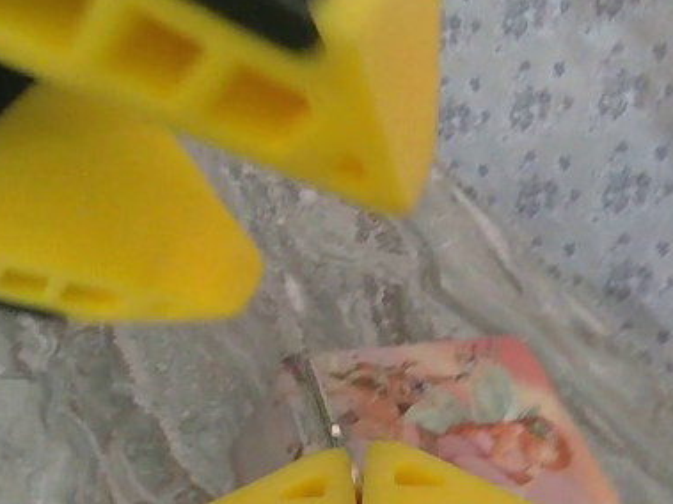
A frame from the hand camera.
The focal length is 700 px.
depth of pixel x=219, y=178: 21.8 in
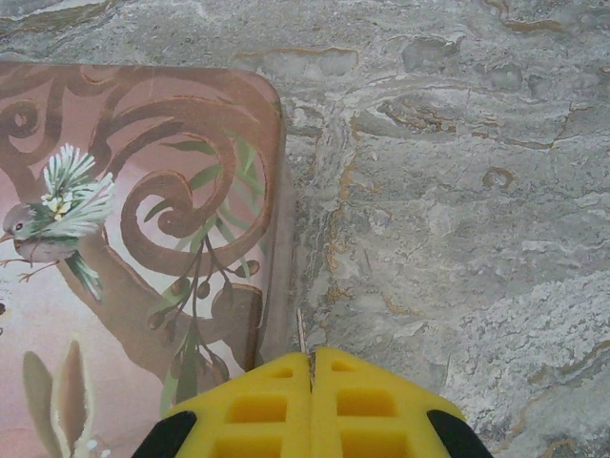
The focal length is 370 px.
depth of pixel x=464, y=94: 7.7 in
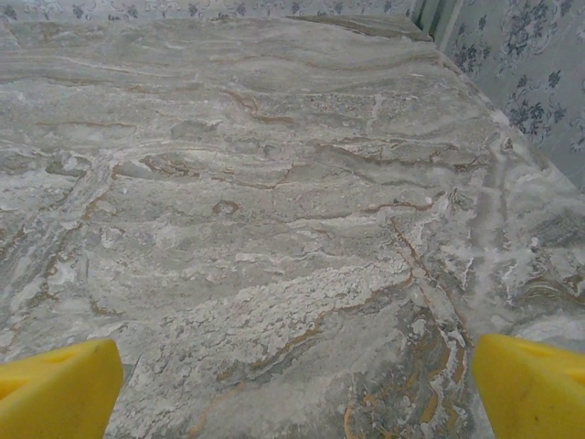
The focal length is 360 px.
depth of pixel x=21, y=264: 6.9 in
